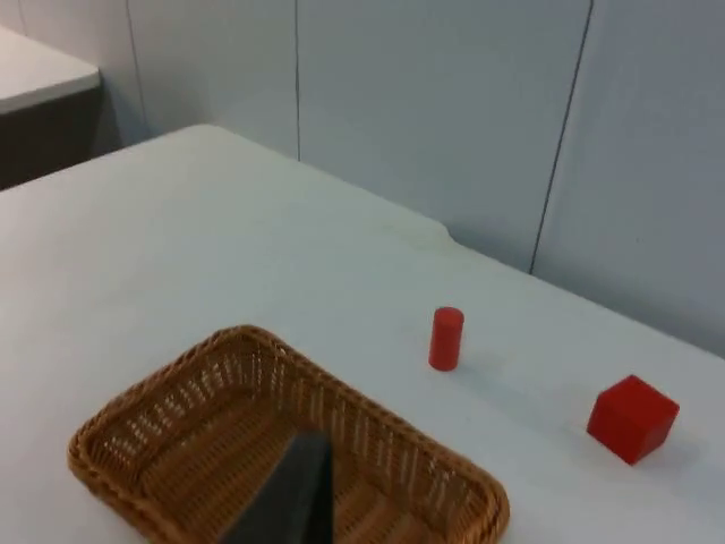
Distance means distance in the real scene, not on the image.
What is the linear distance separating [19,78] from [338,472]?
1.058 m

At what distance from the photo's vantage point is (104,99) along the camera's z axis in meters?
1.362

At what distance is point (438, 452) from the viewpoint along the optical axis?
517mm

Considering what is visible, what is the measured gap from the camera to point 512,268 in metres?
0.857

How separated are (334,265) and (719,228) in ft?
1.375

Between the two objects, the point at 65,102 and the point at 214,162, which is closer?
the point at 214,162

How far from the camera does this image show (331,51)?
3.060 ft

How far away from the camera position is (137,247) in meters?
0.856

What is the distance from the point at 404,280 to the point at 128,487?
40.1 centimetres

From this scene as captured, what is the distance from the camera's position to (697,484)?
0.588 metres

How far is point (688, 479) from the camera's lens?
1.938 ft

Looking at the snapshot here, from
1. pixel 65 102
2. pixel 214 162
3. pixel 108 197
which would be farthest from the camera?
pixel 65 102

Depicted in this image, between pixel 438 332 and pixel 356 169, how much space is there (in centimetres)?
40.9

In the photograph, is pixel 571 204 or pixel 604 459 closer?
pixel 604 459

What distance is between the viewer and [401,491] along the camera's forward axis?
1.792 ft

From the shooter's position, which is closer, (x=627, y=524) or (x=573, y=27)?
(x=627, y=524)

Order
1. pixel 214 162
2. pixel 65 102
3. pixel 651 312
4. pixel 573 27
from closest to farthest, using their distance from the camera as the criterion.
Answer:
pixel 573 27 < pixel 651 312 < pixel 214 162 < pixel 65 102

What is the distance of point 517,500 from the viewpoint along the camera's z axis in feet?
1.854

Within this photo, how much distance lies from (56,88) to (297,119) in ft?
1.691

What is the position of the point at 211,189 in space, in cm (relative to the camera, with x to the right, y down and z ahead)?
(-21.5, -14.6, 99.2)

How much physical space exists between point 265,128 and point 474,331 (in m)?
0.533

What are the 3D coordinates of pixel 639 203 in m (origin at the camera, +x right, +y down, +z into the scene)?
(0.298, -0.095, 0.745)

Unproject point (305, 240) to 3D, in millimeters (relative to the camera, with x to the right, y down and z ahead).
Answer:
(-72, -66, 887)
